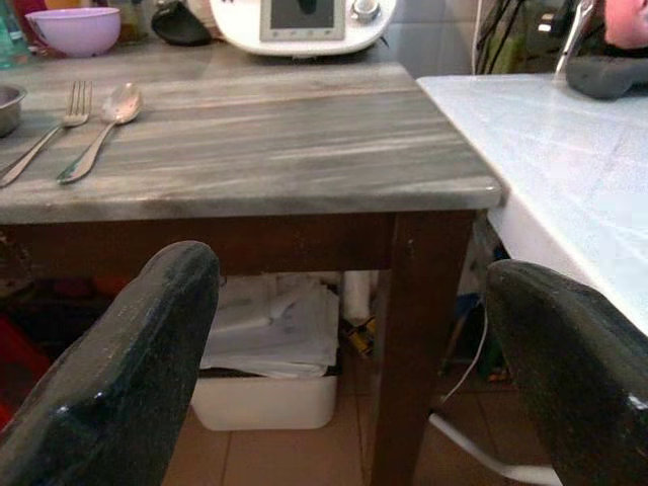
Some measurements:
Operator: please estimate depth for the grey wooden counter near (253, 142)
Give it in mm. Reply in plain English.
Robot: The grey wooden counter near (253, 142) has a depth from the camera of 352 millimetres.
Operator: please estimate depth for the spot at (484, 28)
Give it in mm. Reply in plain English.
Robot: The spot at (484, 28) has a depth from the camera of 785 millimetres.
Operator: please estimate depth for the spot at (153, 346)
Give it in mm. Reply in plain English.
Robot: The spot at (153, 346) has a depth from the camera of 64 millimetres.
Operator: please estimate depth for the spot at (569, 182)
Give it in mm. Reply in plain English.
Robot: The spot at (569, 182) has a depth from the camera of 284 millimetres.
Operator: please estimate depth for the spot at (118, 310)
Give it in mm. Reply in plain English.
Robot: The spot at (118, 310) has a depth from the camera of 69 millimetres.
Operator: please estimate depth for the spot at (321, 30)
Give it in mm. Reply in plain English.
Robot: The spot at (321, 30) has a depth from the camera of 578 millimetres.
